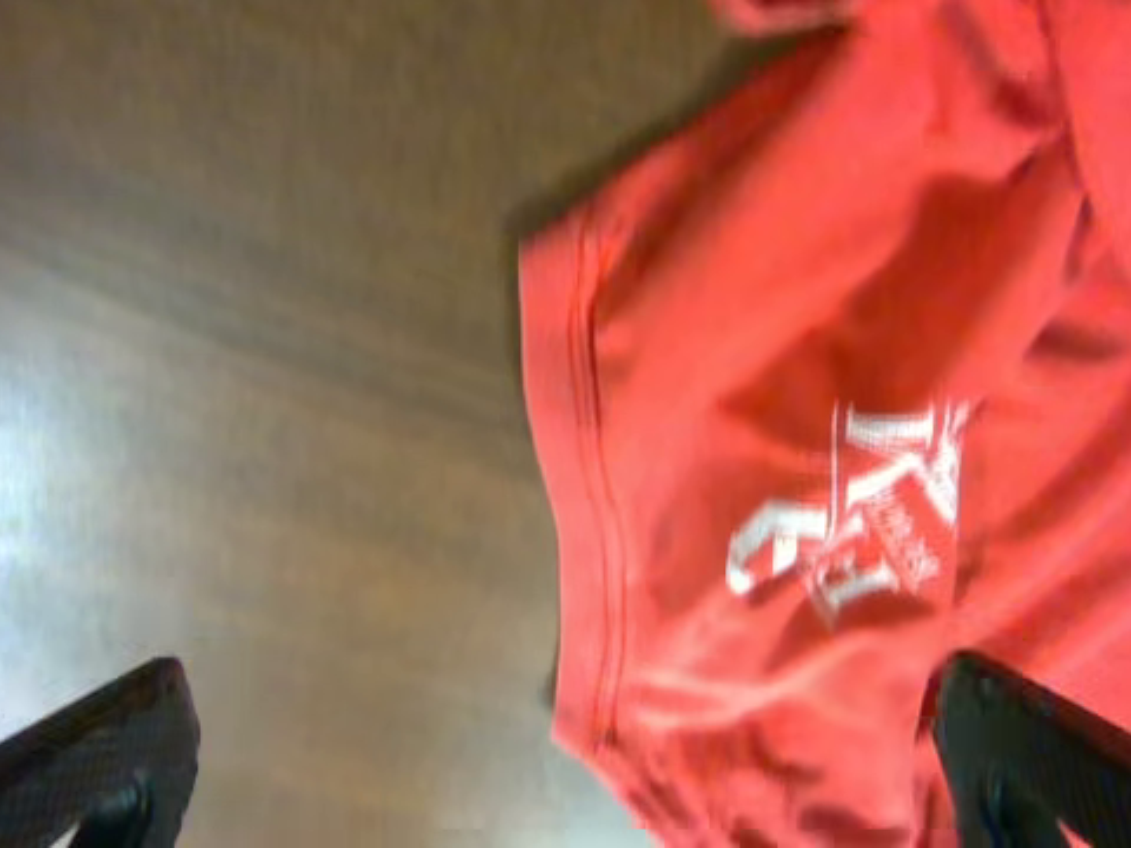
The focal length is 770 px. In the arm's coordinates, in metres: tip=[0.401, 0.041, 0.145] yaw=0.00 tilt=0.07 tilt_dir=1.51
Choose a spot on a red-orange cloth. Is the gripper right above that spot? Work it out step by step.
Red-orange cloth: pixel (924, 319)
Where the gripper would land: (570, 346)
Offset right in the image ≈ 0.110 m
Offset up in the image ≈ 0.009 m
Image right, in the arm's axes = (cos(yaw), sin(yaw)) = (cos(0.00), sin(0.00)) = (1.000, 0.000)
Image up, in the arm's axes = (-sin(yaw), cos(yaw)) = (0.000, 1.000)
Move = offset right · image right + offset up · image up = 0.110 · (1.000, 0.000) + 0.009 · (0.000, 1.000) = (0.110, 0.009) m
Goal = tip + move = (0.401, 0.041) + (0.110, 0.009) = (0.511, 0.050) m
Length of the move = √(0.110² + 0.009²) = 0.110 m
Lined up (within 0.02 m)? 0.110 ≥ 0.02, so no
